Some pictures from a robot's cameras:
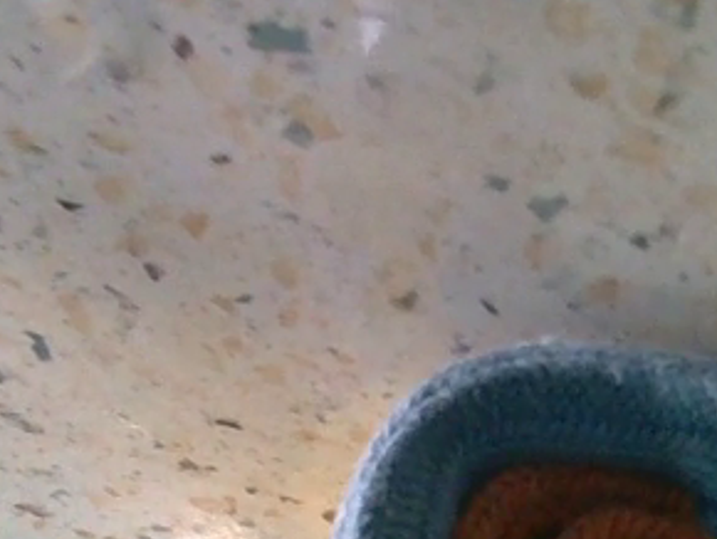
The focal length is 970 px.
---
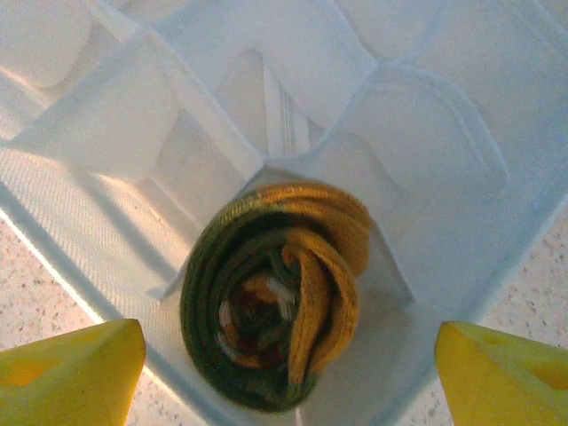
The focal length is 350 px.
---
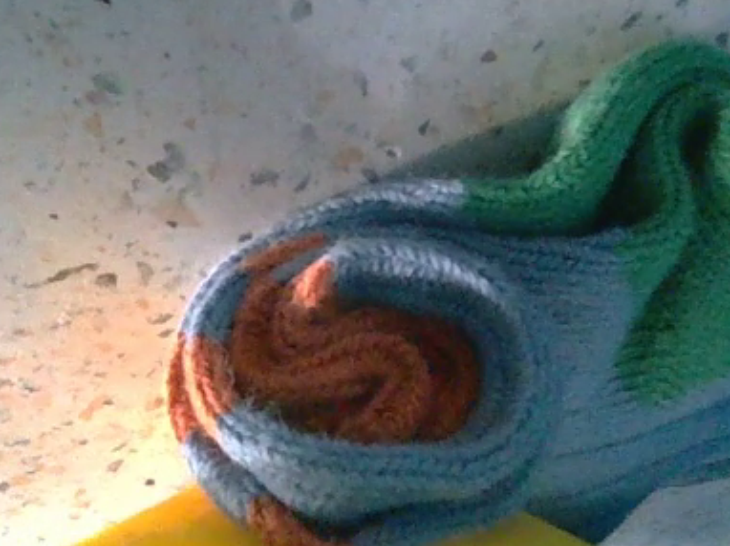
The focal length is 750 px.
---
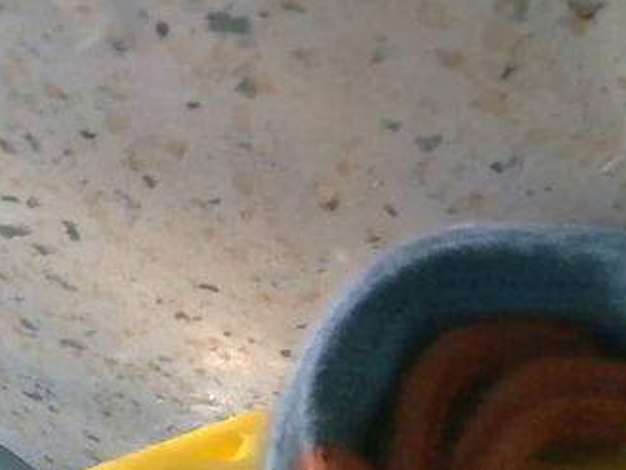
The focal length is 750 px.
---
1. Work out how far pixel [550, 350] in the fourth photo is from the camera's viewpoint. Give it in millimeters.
Approx. 76 millimetres
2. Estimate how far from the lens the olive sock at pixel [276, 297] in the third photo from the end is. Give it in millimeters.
Approx. 117 millimetres
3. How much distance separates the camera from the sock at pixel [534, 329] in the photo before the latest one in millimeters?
Approx. 78 millimetres
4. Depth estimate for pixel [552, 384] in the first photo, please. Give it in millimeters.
Approx. 70 millimetres
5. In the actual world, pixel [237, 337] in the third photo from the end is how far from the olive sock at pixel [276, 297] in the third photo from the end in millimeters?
Approx. 21 millimetres
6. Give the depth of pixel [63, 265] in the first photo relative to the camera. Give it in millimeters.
Approx. 84 millimetres
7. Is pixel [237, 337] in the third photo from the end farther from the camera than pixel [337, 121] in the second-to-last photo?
Yep
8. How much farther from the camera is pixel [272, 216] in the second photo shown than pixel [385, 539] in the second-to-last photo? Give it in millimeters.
42 millimetres
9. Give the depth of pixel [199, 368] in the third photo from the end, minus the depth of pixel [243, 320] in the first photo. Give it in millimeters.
27 millimetres
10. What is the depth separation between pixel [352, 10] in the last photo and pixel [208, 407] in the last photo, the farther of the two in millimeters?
Approx. 73 millimetres
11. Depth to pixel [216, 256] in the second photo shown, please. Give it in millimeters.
Approx. 116 millimetres
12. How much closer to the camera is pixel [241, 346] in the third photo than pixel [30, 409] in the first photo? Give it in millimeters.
25 millimetres
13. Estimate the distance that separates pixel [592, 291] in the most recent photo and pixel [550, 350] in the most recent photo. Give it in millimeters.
Approx. 8 millimetres
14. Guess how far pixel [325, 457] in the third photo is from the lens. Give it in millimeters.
Approx. 69 millimetres
